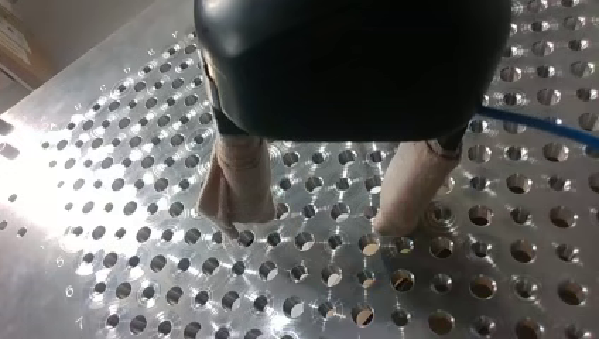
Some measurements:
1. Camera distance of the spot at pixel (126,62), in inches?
Approx. 11.3 in.
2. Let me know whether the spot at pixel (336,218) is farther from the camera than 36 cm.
No.
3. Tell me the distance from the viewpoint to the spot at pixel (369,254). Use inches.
Approx. 6.8 in.
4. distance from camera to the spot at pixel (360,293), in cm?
Approx. 16.6 cm.
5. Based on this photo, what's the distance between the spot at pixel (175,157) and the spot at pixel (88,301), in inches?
Approx. 3.2 in.
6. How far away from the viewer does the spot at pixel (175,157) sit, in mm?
Approx. 231 mm.
